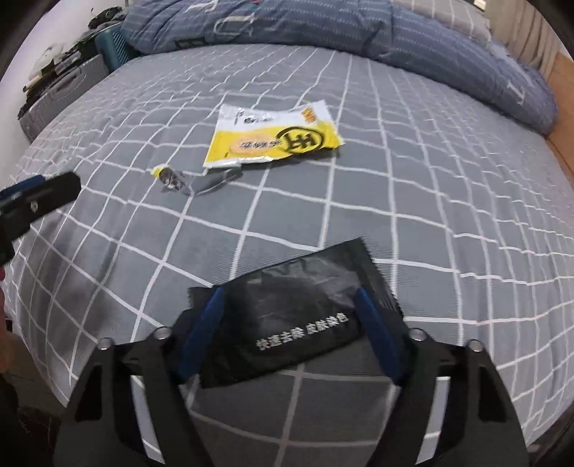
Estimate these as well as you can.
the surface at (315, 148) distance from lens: 6.6 inches
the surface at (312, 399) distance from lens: 3.3 inches
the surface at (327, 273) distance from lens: 4.7 inches
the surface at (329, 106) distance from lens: 9.1 inches
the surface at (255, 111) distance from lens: 8.0 inches
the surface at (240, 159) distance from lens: 6.3 inches
